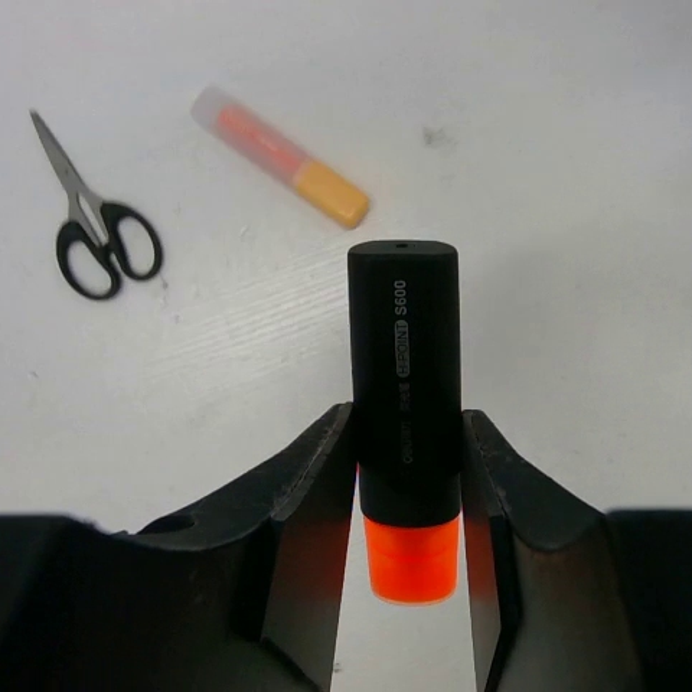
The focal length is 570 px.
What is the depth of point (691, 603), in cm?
3.2
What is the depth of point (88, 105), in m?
0.335
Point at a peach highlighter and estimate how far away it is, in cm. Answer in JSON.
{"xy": [281, 157], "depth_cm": 34.1}
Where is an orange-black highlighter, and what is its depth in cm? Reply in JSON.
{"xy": [402, 389], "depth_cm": 13.1}
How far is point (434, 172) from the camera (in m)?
0.362
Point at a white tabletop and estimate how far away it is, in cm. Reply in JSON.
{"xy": [668, 289], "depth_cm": 38.5}
